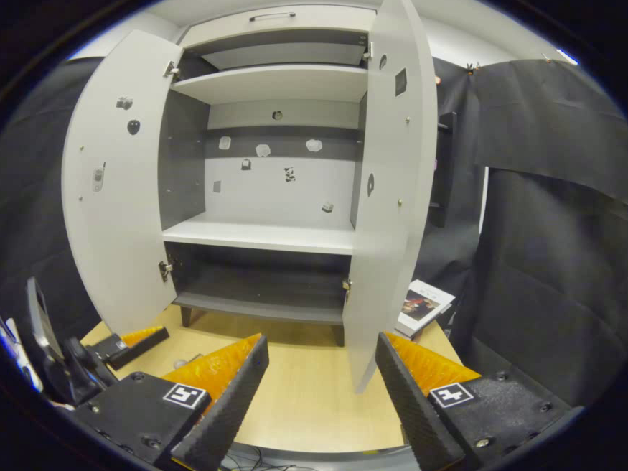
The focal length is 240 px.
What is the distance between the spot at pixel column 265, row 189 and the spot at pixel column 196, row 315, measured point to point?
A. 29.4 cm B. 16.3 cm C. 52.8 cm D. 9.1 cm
C.
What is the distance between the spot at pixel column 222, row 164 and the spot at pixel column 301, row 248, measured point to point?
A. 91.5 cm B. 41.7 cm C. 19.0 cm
B.
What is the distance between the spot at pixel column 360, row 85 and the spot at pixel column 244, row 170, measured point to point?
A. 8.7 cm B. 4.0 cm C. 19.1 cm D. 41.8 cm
D.
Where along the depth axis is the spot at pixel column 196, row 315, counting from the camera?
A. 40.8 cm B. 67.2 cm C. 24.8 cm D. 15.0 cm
B.
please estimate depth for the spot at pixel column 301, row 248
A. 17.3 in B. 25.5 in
A.
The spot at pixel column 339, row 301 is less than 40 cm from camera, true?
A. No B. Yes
A.
